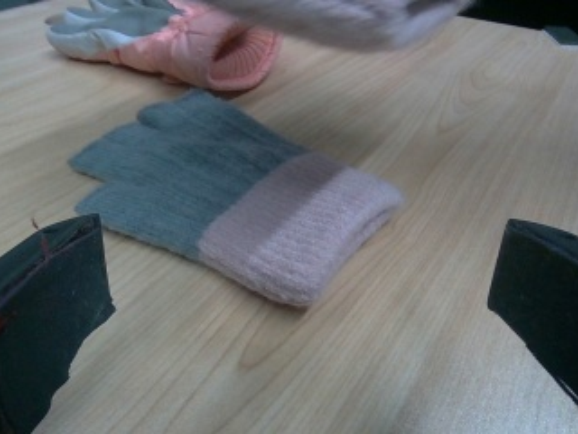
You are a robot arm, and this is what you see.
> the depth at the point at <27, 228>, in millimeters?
roughly 170 millimeters
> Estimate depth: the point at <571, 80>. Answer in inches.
roughly 12.1 inches
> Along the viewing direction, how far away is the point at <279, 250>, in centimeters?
roughly 14.8 centimeters
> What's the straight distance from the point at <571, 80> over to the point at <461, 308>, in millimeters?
roughly 254 millimeters
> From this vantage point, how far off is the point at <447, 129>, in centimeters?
roughly 24.8 centimeters
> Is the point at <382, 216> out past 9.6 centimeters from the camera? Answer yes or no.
yes
